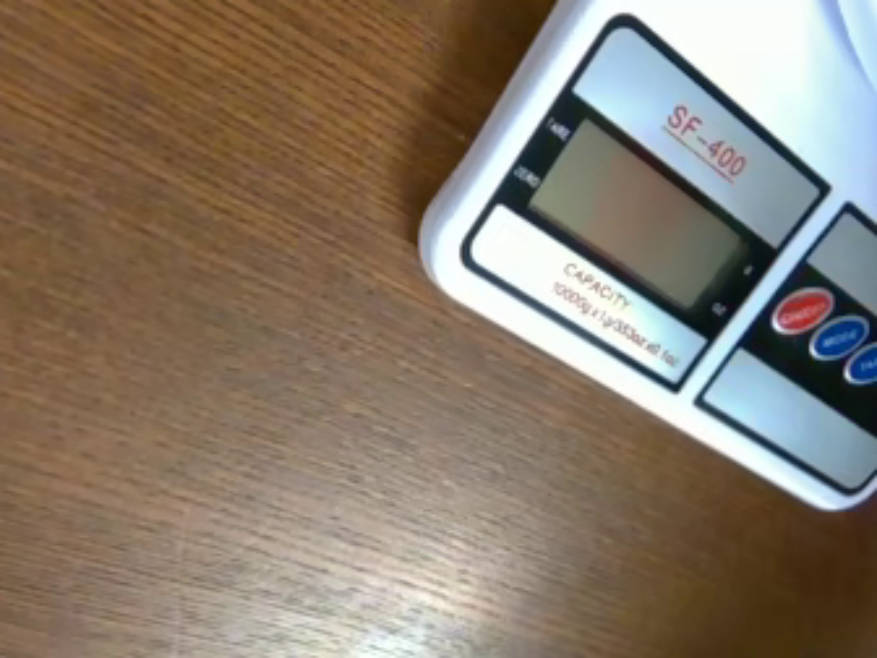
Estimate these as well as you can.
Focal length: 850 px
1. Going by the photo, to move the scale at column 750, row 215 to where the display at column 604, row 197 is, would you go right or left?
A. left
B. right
A. left
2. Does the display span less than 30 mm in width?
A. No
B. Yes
B. Yes
